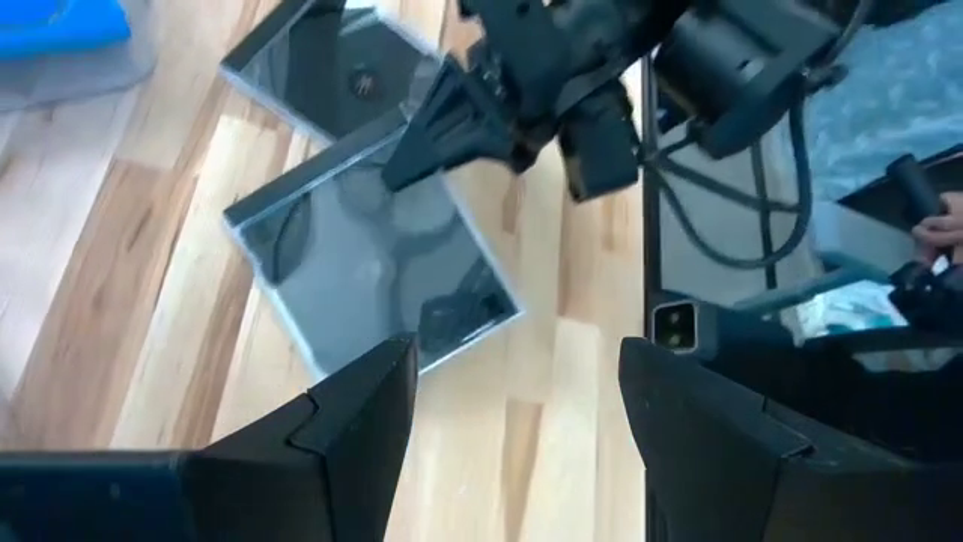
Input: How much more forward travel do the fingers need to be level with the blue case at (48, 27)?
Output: Approx. 18 centimetres.
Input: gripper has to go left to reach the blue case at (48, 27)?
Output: Yes
